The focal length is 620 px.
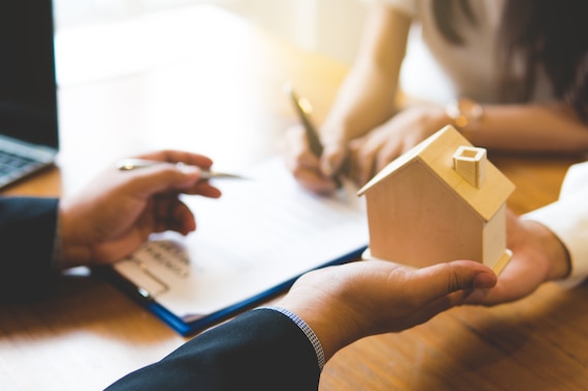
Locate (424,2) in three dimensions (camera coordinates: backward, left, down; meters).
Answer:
(-1.38, -0.29, -0.43)

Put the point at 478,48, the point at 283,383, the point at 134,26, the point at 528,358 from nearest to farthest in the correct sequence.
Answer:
the point at 283,383 < the point at 528,358 < the point at 478,48 < the point at 134,26

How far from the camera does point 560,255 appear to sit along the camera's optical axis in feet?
2.34

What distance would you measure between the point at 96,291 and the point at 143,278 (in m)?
0.06

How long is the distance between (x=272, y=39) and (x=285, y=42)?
0.11 feet

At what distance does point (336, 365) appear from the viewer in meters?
0.62

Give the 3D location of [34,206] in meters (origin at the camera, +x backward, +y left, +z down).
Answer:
(-0.77, 0.32, 0.01)

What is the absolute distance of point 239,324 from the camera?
558 mm

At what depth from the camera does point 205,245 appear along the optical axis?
2.66 feet

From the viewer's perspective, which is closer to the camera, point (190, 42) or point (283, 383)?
point (283, 383)

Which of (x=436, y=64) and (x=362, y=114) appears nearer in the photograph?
(x=362, y=114)

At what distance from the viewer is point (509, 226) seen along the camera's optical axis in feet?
2.38

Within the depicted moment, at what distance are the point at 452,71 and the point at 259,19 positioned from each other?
1775 mm

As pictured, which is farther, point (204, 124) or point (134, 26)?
point (134, 26)

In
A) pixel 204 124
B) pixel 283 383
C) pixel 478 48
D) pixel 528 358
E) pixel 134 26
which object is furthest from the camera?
pixel 134 26

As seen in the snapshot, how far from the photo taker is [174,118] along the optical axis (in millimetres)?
1173

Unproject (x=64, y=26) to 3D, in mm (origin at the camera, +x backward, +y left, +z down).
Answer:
(-2507, 923, -682)

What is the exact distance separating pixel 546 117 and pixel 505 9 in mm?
230

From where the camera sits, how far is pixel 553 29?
3.63 feet

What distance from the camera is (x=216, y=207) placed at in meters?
0.89

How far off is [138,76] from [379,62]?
0.52m

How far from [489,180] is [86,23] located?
7.66ft

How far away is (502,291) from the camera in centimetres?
67
